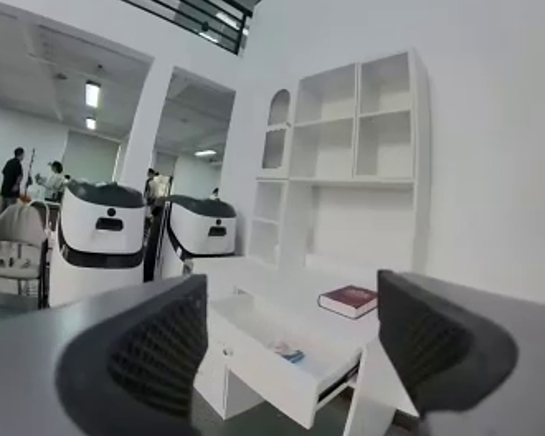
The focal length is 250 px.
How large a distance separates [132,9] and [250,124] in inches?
63.29

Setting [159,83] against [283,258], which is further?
[159,83]

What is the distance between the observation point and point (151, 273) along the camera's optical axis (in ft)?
6.524

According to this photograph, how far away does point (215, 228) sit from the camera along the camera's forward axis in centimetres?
190.8

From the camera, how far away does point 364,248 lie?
52.53 inches

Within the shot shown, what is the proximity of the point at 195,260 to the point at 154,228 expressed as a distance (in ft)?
2.781

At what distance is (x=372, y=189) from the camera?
130.1 cm

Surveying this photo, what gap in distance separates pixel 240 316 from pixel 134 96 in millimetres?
3585

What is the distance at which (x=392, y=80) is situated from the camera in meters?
1.116

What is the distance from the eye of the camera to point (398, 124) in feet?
3.512

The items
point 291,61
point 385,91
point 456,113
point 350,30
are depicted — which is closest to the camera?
point 456,113

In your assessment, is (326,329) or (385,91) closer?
(326,329)

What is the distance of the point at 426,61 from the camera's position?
1014 millimetres

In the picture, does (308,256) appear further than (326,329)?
Yes

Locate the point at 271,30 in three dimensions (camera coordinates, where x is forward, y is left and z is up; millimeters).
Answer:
(2081, 39, 1907)

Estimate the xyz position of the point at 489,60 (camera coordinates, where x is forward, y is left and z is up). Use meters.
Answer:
(0.773, -1.051, 0.697)

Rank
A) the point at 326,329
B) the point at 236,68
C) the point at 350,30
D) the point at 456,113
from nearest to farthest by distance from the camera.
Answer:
the point at 326,329
the point at 456,113
the point at 350,30
the point at 236,68

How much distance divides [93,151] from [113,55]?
3539 mm

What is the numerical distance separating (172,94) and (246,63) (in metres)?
1.179

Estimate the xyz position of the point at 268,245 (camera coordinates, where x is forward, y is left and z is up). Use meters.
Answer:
(1.645, 0.027, -0.178)

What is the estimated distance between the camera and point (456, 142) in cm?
95.5

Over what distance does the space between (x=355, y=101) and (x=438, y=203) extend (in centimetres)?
63.8

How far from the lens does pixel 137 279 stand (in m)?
1.593
